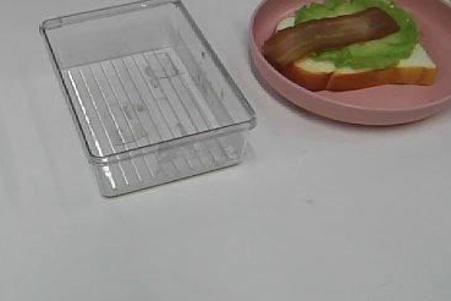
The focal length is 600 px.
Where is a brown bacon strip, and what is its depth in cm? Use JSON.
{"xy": [295, 42], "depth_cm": 55.1}
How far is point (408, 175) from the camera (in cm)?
48.9
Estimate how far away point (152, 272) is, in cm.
42.8
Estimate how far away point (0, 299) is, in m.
0.41
